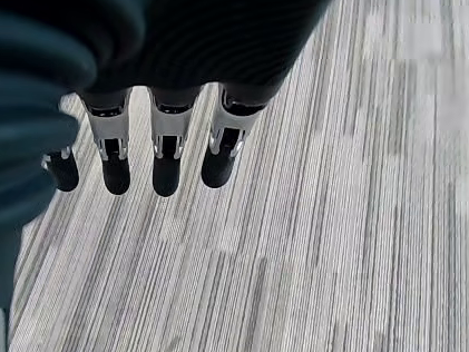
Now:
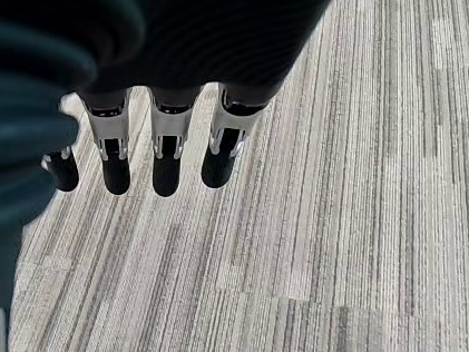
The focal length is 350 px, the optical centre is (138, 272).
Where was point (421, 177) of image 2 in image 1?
[338, 152]
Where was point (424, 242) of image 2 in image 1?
[333, 207]
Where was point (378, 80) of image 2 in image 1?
[315, 62]
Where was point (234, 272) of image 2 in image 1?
[176, 225]
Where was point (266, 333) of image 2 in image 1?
[198, 279]
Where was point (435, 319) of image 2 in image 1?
[333, 270]
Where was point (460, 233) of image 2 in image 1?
[362, 202]
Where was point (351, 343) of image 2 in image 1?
[266, 288]
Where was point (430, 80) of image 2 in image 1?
[358, 68]
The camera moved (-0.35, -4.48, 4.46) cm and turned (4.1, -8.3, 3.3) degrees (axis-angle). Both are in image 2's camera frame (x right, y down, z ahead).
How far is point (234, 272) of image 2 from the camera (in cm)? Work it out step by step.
Match in image 1: (176, 225)
Lens distortion: small
Without the rotation = (176, 225) rotated by (-4.1, 8.3, -3.3) degrees = (226, 246)
Shift in y = 246 - 272 = -26 px
Pixels from centre = 246 - 272 = -26 px
Depth = (focal length * move down - pixels from centre * move ahead) / shift = (350 * (-4.48) - (-26) * 4.46) / (-26) = (-1568 - (-115.96)) / (-26) = -1452.04 / (-26) = 55.8 cm
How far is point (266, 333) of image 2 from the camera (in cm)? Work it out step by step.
Match in image 1: (198, 279)
Lens distortion: small
Without the rotation = (198, 279) rotated by (-4.1, 8.3, -3.3) degrees = (253, 300)
Shift in y = 300 - 333 = -33 px
Pixels from centre = 300 - 272 = 28 px
Depth = (focal length * move down - pixels from centre * move ahead) / shift = (350 * (-4.48) - 28 * 4.46) / (-33) = (-1568 - 124.88) / (-33) = -1692.88 / (-33) = 51.3 cm
